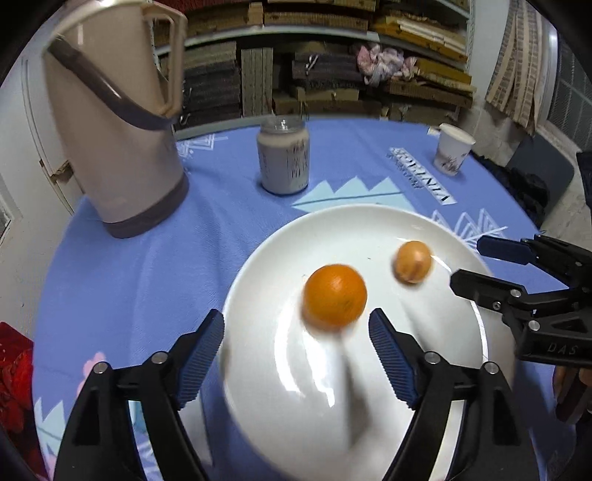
**How far back from the lens is the white plate located at (332, 229)? Round it.**
22 centimeters or so.

**Which is farther away in this picture, the beige thermos jug located at (118, 148) or the surface at (245, 360)?**
I think the beige thermos jug located at (118, 148).

**What's the camera depth reading for the surface at (216, 261)? Round it.**
Somewhere near 23 centimeters.

**With the surface at (232, 401) as zero, what's the depth of the surface at (272, 251)? Round it.**
The surface at (272, 251) is farther by 8 centimeters.

